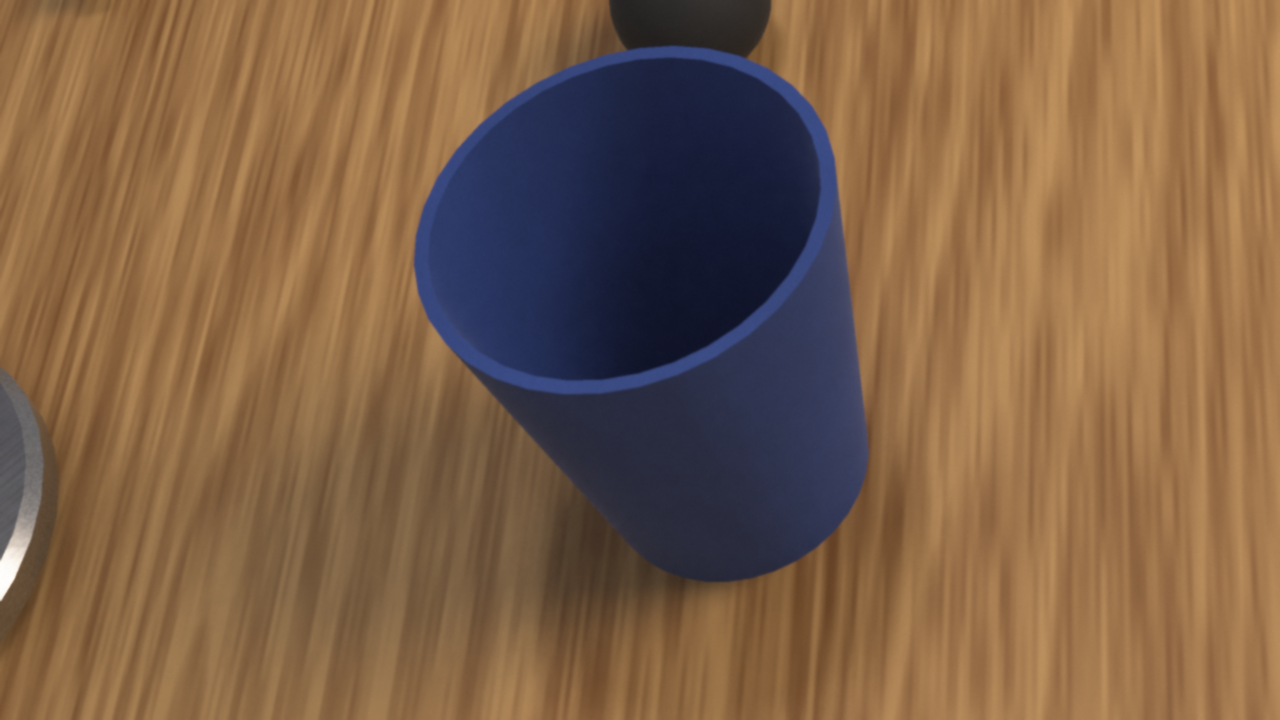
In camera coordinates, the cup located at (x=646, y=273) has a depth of 535 millimetres.
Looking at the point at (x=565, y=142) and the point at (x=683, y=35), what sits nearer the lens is the point at (x=565, y=142).
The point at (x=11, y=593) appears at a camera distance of 568 millimetres.
